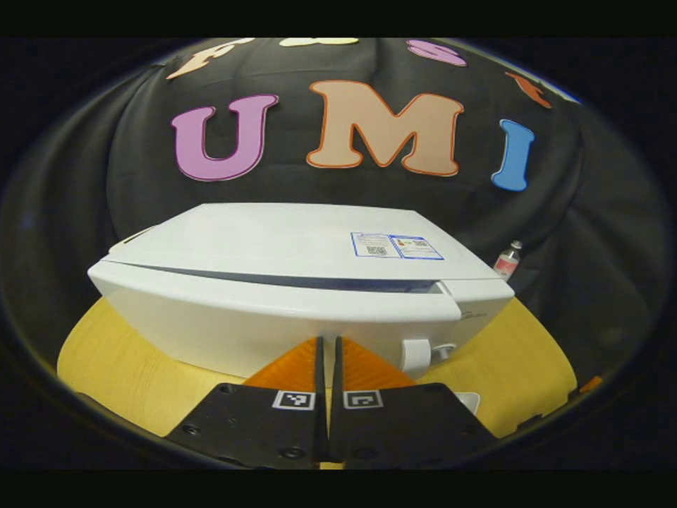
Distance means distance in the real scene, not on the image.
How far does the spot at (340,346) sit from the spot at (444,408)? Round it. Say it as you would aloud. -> eight centimetres
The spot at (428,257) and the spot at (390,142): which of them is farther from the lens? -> the spot at (390,142)
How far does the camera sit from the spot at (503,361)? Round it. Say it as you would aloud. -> thirty-one centimetres
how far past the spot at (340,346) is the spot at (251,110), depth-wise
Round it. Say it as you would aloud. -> twenty-six centimetres
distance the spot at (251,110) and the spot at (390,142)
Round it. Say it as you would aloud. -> thirty-three centimetres
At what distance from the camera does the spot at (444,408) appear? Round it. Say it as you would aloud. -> six centimetres
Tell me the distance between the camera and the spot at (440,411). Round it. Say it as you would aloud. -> six centimetres
